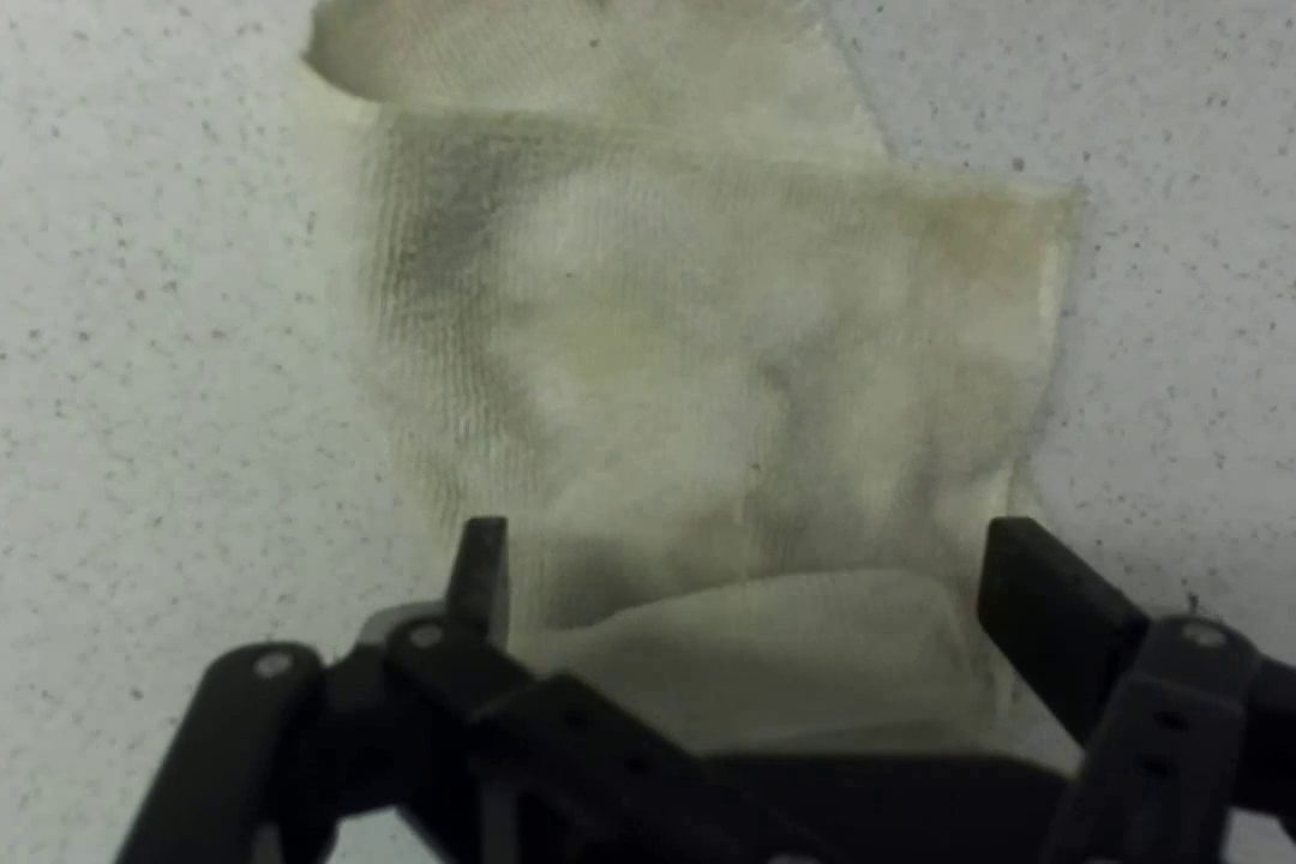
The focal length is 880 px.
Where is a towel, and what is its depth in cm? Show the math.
Position in the image: (712, 348)
Edge pixels: (354, 376), (1050, 376)
Size in the image = 1050 − 354 = 696 px
Physical size ≈ 15.3 cm
Depth = focal length × physical size ÷ size in the image = 880 × 15.3 ÷ 696 = 19.3 cm
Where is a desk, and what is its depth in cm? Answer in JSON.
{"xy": [64, 361], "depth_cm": 18.5}
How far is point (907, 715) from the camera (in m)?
0.20
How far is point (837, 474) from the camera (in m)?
0.19
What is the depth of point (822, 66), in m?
0.19
